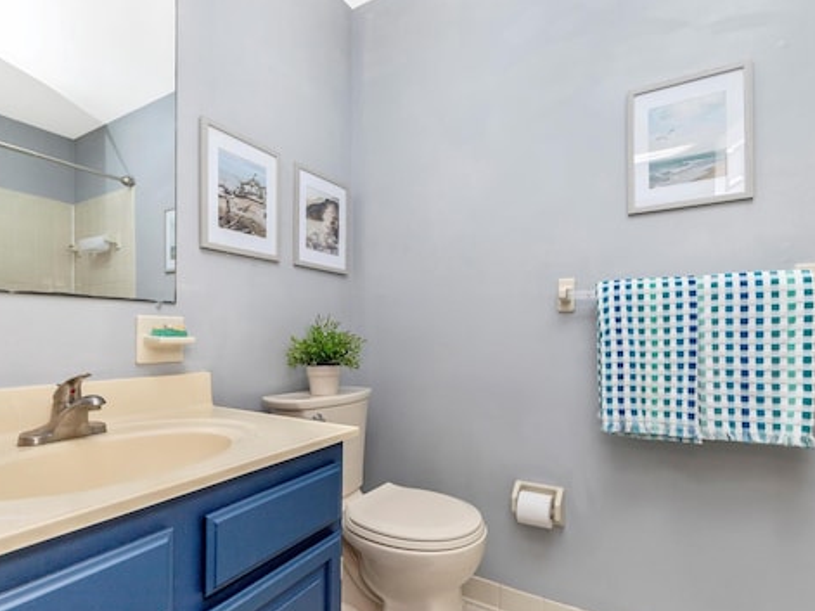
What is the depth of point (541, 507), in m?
1.528
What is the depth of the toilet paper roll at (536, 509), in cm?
150.5
